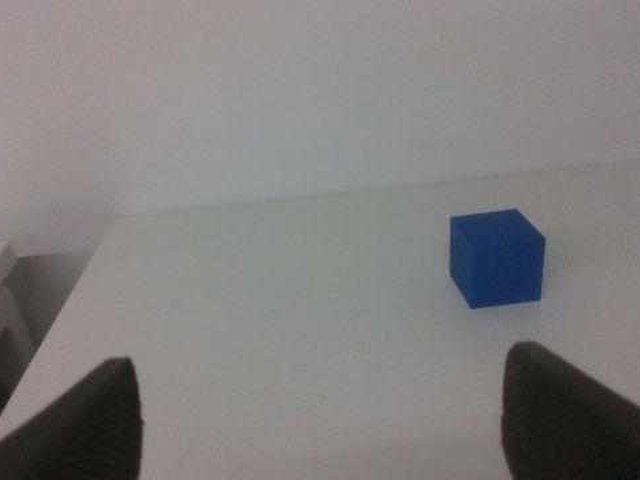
(1) Tell me if the spot at (360, 242) is farther away than the spot at (498, 456).
1. No 2. Yes
Solution: 2
(2) What distance is the spot at (31, 428) from the camera at?
1. 8.8 cm 2. 5.2 cm
Solution: 1
(3) Depth reading at the spot at (376, 402)?
1. 36.6 cm 2. 22.8 cm
Solution: 1
(4) Camera distance of the spot at (623, 24)?
1. 12.2 cm 2. 126.8 cm 3. 26.7 cm 4. 58.2 cm
Solution: 4
(5) Find which of the spot at (103, 391) and the spot at (79, 47) lies farther from the camera.
1. the spot at (79, 47) 2. the spot at (103, 391)
Solution: 1
(6) how far apart the spot at (623, 24) and the spot at (360, 242)
1. 16.9 cm 2. 119.8 cm 3. 62.4 cm 4. 32.5 cm
Solution: 4
